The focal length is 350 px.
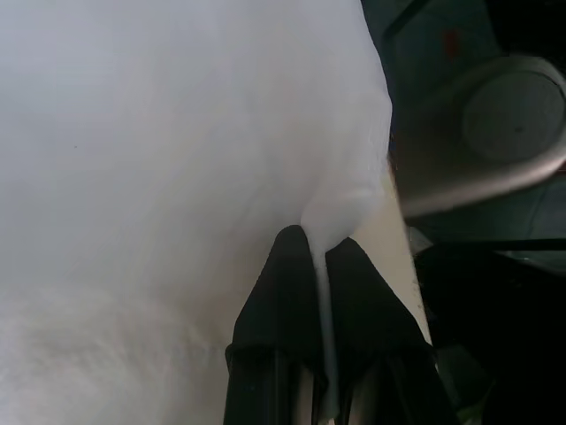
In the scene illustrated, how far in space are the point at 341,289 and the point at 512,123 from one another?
0.734 feet

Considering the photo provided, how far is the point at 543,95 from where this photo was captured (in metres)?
0.216

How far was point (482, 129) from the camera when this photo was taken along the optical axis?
0.775 feet

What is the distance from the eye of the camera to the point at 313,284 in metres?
0.068

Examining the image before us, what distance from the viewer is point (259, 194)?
0.317 feet

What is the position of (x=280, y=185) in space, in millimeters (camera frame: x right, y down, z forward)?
(-1, -8, 97)

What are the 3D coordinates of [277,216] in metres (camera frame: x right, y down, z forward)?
(-0.001, 0.001, 0.093)

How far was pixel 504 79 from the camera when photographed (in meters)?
0.225

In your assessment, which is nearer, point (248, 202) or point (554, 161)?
point (248, 202)

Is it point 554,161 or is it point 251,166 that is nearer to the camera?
point 251,166

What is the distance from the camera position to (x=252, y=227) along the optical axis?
3.67 inches

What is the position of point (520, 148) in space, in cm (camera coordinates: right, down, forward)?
(15.7, -4.3, 22.7)

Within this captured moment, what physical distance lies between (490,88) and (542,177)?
0.224ft

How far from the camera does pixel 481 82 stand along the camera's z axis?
23.3cm

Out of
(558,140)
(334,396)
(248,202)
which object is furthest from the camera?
(558,140)

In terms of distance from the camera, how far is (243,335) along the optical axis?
62mm

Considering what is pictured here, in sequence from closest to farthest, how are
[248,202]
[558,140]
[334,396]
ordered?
[334,396] → [248,202] → [558,140]

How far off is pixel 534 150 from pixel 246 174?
216 millimetres

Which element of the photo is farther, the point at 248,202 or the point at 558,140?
the point at 558,140

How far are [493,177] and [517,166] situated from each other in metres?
0.016

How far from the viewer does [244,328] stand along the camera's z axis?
0.204ft

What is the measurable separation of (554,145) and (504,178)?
33mm
